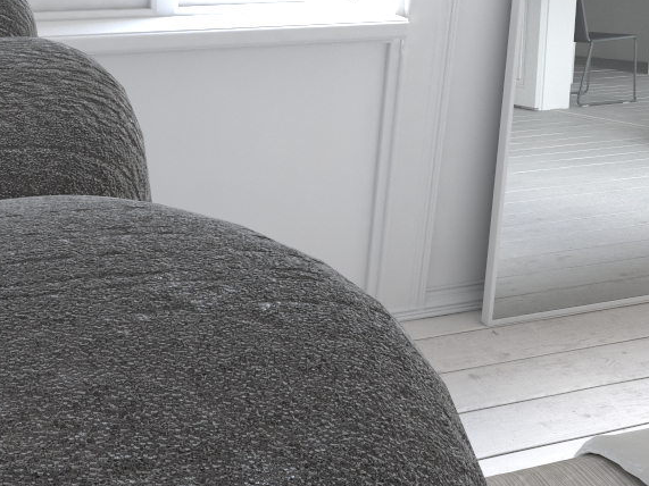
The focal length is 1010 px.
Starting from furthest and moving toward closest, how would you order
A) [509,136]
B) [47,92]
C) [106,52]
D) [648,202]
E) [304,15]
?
[648,202] > [509,136] > [304,15] > [106,52] > [47,92]

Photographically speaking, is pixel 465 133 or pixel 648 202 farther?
pixel 648 202

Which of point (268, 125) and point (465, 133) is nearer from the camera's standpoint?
point (268, 125)

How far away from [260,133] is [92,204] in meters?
2.23

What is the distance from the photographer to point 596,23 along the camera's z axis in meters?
2.62

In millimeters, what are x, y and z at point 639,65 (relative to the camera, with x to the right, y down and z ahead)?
(810, -460, 2724)

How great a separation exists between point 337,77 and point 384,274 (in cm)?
56

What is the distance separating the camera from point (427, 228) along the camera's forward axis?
8.86ft

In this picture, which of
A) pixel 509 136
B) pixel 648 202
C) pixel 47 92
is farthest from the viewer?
pixel 648 202

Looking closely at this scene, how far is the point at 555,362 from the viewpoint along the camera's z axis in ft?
8.55

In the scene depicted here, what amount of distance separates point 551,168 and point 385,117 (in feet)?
1.60

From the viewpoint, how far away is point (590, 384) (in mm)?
2518

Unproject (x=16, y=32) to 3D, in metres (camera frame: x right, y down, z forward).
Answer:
(-0.13, -0.09, 0.40)

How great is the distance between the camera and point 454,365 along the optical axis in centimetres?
256

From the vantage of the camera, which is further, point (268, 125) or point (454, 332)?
point (454, 332)

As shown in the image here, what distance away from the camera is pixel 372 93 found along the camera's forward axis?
250 centimetres

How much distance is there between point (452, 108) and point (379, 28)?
38cm

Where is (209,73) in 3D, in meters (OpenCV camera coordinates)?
(-0.26, -0.39, 2.29)

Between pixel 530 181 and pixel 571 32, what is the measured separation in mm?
382

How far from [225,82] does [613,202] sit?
1.16 meters

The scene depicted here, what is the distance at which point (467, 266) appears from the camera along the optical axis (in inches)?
112

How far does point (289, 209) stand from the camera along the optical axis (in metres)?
2.52

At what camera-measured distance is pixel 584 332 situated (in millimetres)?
2782
